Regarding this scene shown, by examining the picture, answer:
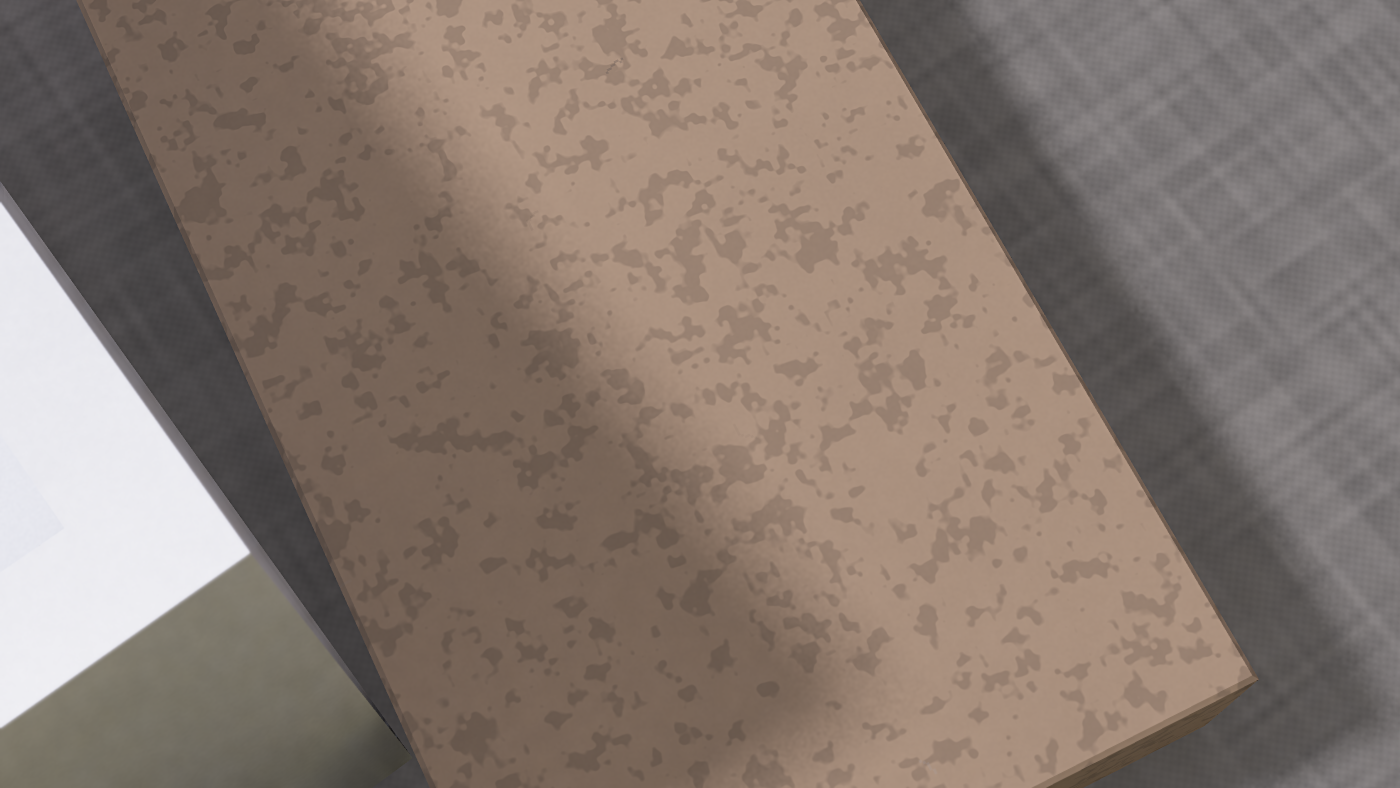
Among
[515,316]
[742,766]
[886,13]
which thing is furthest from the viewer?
[886,13]

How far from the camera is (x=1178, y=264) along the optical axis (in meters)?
0.352

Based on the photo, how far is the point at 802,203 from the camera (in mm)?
317

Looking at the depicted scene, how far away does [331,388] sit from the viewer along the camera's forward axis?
308 mm

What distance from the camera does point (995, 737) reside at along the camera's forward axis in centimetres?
29.0

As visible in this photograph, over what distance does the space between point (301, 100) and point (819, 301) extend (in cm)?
8.4

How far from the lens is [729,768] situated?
0.289 meters

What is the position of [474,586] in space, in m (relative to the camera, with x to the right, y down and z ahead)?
(-0.031, 0.027, 0.298)

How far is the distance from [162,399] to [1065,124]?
15.6 centimetres

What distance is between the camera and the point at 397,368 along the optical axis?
12.15 inches

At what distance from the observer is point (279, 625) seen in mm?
237

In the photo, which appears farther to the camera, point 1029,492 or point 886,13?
point 886,13

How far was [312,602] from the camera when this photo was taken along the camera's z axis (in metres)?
0.334

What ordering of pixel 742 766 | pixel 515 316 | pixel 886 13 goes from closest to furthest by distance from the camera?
pixel 742 766, pixel 515 316, pixel 886 13

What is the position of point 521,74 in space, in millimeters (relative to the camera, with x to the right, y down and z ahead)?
(-27, -48, 324)

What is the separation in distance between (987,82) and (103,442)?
7.54 inches

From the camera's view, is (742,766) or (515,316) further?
(515,316)

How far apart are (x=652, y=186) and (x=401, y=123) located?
39 millimetres

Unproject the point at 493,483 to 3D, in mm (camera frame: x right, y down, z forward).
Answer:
(-29, 13, 303)

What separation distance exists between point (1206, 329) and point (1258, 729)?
0.214 feet

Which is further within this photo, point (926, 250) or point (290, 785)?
point (926, 250)

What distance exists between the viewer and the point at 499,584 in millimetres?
298

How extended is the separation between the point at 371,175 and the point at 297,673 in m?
0.092
